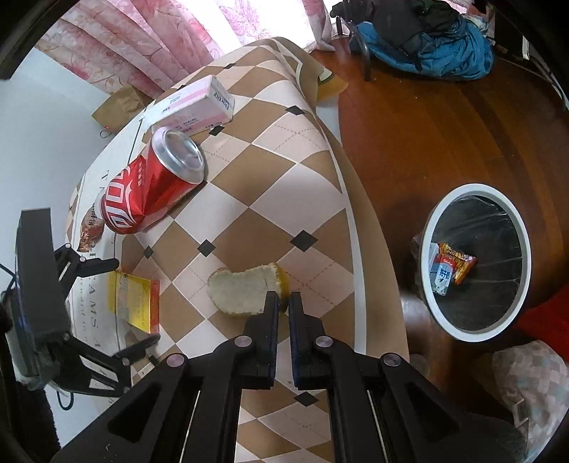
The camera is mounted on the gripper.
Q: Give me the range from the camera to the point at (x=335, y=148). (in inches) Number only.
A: 7.6
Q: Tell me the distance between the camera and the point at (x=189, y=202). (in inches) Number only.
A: 7.5
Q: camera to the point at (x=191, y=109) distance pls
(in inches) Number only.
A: 6.3
